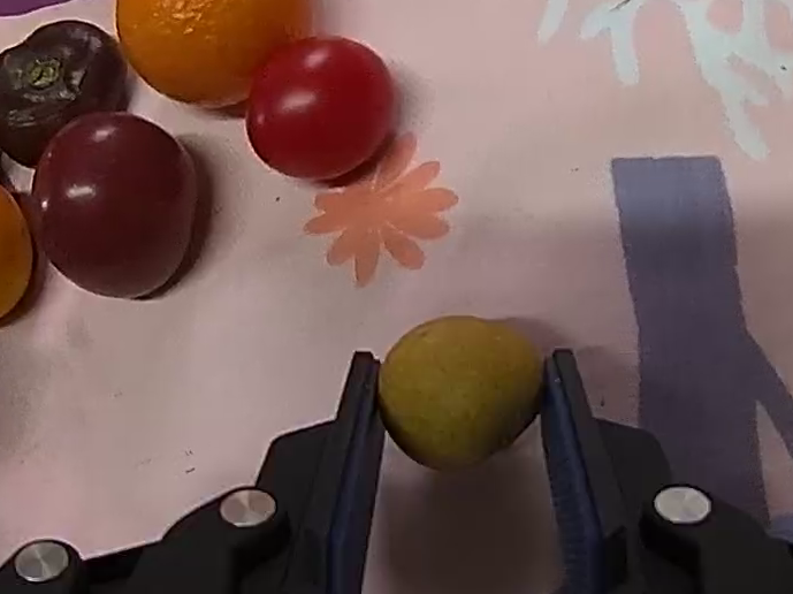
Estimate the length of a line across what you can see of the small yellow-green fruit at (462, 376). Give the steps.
Physical size ≈ 2.5 cm
Edge pixels: (462, 315), (462, 469)
Size in pixels = 469 - 315 = 154 px
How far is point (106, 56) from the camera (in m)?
0.165
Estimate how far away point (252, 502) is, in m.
0.077
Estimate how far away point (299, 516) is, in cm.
7.8
